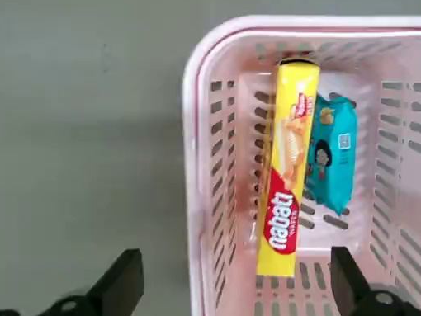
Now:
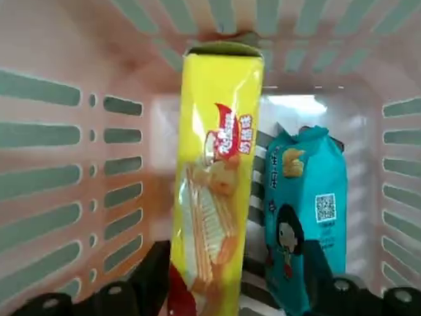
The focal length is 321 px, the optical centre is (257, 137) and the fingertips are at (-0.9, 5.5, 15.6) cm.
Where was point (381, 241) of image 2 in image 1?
[375, 161]
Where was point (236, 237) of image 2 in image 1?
[303, 153]
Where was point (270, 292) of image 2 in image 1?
[309, 190]
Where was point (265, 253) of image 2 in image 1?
[307, 167]
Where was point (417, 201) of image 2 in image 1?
[394, 138]
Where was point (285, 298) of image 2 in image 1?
[319, 191]
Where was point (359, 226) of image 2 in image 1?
[363, 152]
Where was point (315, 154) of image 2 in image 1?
[340, 112]
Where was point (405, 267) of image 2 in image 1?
[387, 174]
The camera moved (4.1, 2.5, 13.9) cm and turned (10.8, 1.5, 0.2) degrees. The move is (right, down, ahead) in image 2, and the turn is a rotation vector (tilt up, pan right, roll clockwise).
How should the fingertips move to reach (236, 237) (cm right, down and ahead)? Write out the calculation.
Same point in image 1: (303, 153)
Lens distortion: small
With the camera's turn undone = (303, 153) rotated by (-10.8, -1.5, -0.2) degrees = (296, 215)
Disparity in x = 296 − 236 = 60 px
Pixels from centre = 296 − 257 = 39 px
Depth = (focal length × move right − pixels from centre × move ahead) ÷ disparity = (321 × 4.1 − 39 × 13.9) ÷ 60 = (1316.1 − 542.1) ÷ 60 = 774 ÷ 60 = 12.9 cm
Right of the camera = (x − centre x) × depth ÷ focal length = (236 − 257) × 12.9 ÷ 321 = -0.8 cm
Down from the camera = (y − centre y) × depth ÷ focal length = (237 − 137) × 12.9 ÷ 321 = 4.0 cm
Offset = (right, down, depth) − fingertips = (-0.8, 4.0, 12.9) − (-0.9, 5.5, 15.6) = (0.1, -1.5, -2.7) cm
Is that point where the fingertips would close? maybe
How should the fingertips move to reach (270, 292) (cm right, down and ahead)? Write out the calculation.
Same point in image 1: (309, 190)
Lens distortion: small
With the camera's turn undone = (309, 190) rotated by (-10.8, -1.5, -0.2) degrees = (303, 254)
Disparity in y = 254 − 292 = -38 px
Pixels from centre = 254 − 137 = 117 px
Depth = (focal length × move down − pixels from centre × move ahead) ÷ disparity = (321 × 2.5 − 117 × 13.9) ÷ (-38) = (802.5 − 1626.3) ÷ (-38) = -823.8 ÷ (-38) = 21.7 cm
Right of the camera = (x − centre x) × depth ÷ focal length = (270 − 257) × 21.7 ÷ 321 = 0.9 cm
Down from the camera = (y − centre y) × depth ÷ focal length = (292 − 137) × 21.7 ÷ 321 = 10.5 cm
Offset = (right, down, depth) − fingertips = (0.9, 10.5, 21.7) − (-0.9, 5.5, 15.6) = (1.8, 5.0, 6.1) cm
Is that point where the fingertips would close? no
